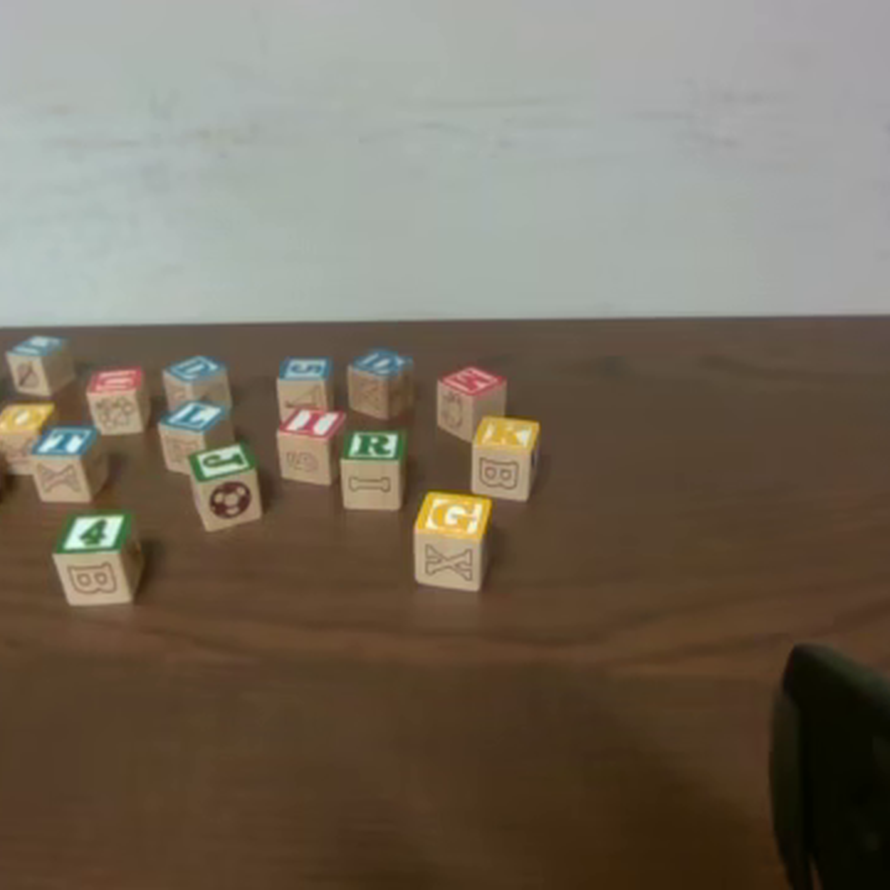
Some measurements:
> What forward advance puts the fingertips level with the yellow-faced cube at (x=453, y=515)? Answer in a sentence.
Along the gripper's pointing direction, the yellow-faced cube at (x=453, y=515) lies ahead of the fingertips by 23.6 cm.
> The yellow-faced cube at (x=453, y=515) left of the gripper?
Nope
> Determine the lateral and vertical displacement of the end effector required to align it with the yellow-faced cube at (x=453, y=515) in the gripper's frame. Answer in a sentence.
To line the gripper up with the yellow-faced cube at (x=453, y=515) in its own frame, it should move 4.4 cm to the right and 10.5 cm down.
